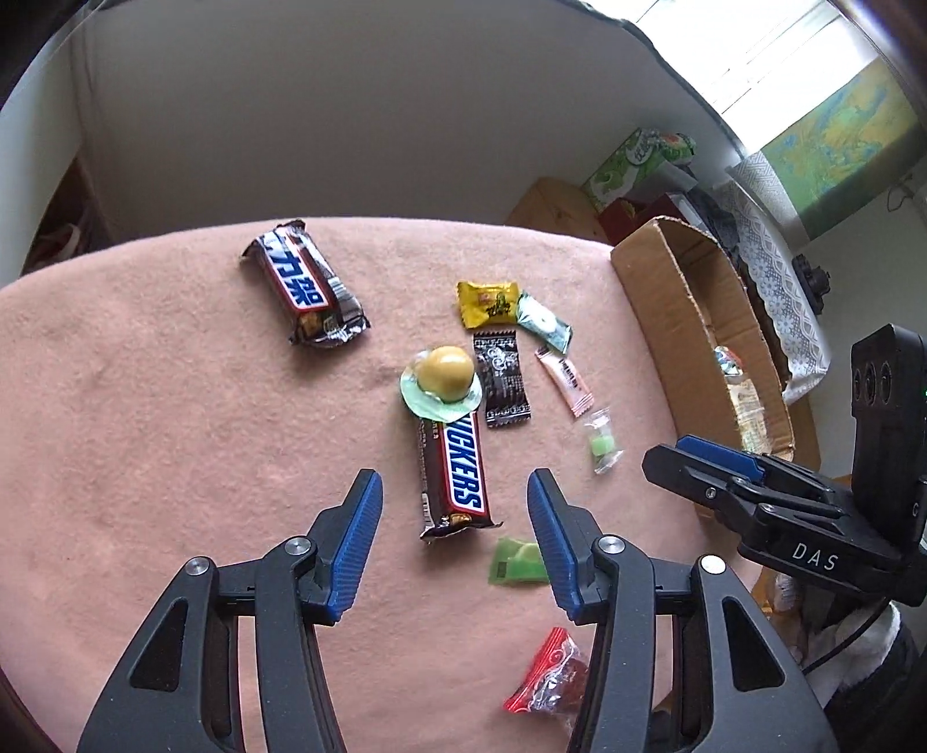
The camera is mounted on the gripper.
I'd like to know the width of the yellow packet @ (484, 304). 0.9 in
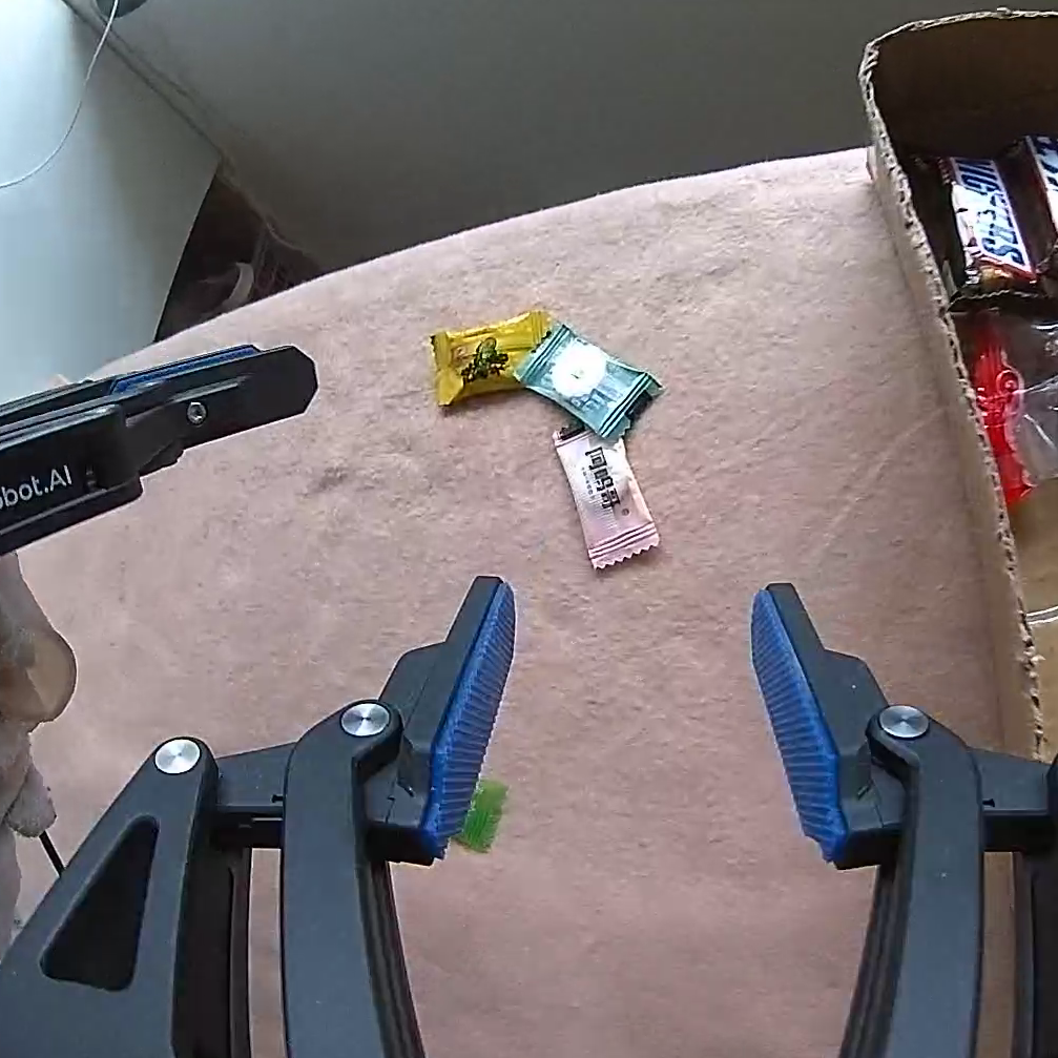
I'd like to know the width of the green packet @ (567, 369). 0.9 in
